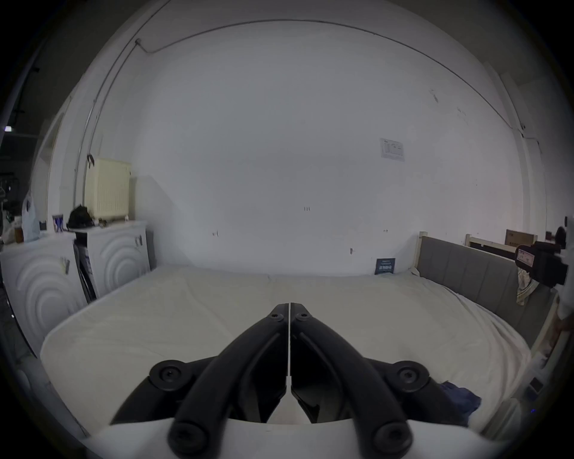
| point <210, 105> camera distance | 103.9 centimetres. |
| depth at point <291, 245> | 116.1 centimetres. |
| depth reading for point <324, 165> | 109.7 centimetres. |
